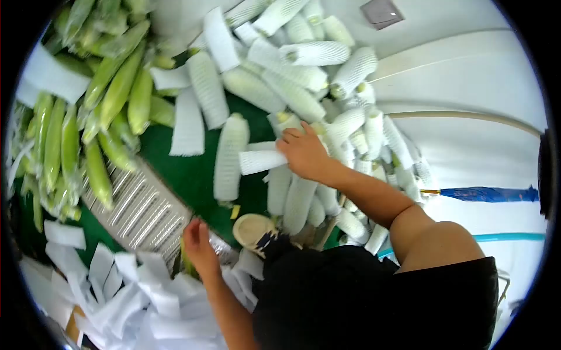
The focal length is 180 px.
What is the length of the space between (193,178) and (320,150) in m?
0.336

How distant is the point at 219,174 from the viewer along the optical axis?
43.1cm

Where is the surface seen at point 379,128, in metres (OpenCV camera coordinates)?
(0.332, -0.154, 0.509)

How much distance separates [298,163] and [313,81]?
224 millimetres

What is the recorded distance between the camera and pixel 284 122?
0.472 m

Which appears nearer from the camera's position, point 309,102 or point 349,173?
point 349,173

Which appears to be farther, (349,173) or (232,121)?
(232,121)

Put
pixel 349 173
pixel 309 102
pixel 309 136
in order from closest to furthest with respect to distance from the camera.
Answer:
pixel 349 173 < pixel 309 136 < pixel 309 102

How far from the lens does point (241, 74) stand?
42.1cm

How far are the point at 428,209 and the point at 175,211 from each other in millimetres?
922

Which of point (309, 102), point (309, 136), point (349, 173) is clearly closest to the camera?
point (349, 173)

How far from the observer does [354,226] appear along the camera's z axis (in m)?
0.629

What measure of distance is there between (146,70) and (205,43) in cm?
18.3

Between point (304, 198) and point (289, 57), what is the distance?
363 mm

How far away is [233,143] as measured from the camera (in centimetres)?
42.9

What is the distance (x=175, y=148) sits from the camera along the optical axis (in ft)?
1.126

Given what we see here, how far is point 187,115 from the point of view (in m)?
0.362

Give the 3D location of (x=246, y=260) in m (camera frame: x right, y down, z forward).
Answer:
(-0.091, 0.241, 0.461)

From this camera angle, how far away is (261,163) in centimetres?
40.5

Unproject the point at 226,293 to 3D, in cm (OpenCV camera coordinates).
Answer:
(-10.7, 24.5, 30.2)

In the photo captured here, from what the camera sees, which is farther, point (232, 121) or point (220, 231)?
point (220, 231)

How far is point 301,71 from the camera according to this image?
1.297 feet

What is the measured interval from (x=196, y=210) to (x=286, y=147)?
0.980 feet
